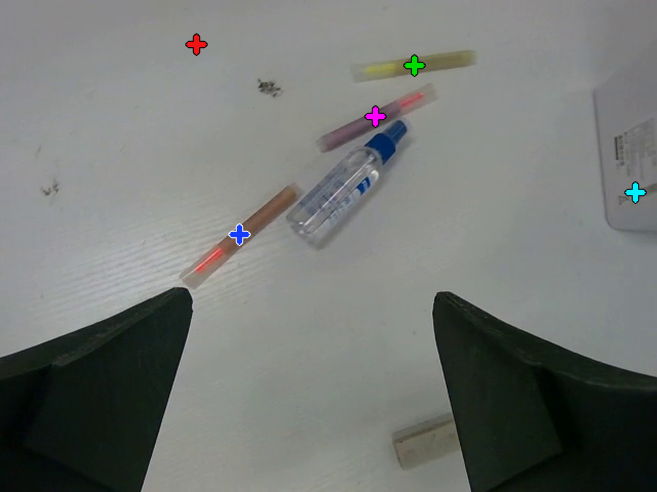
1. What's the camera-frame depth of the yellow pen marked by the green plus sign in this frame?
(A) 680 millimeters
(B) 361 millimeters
B
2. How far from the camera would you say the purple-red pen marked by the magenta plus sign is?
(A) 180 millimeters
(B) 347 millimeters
B
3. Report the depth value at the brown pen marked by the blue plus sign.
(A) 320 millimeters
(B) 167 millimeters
A
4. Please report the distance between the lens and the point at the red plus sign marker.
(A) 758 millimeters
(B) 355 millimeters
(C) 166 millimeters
B
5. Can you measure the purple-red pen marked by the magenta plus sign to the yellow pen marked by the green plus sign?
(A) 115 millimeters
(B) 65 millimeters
B
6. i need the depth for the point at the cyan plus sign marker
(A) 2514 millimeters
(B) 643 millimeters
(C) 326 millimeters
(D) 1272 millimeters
C
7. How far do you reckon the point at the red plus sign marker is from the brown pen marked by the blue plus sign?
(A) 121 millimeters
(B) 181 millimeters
B
